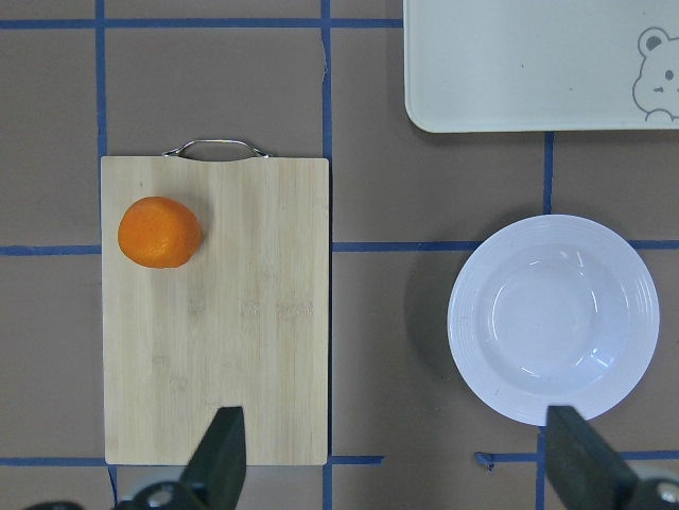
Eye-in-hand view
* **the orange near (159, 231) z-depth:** 0.46 m
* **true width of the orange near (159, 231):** 0.08 m
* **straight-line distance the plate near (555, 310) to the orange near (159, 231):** 0.42 m
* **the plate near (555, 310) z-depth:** 0.54 m
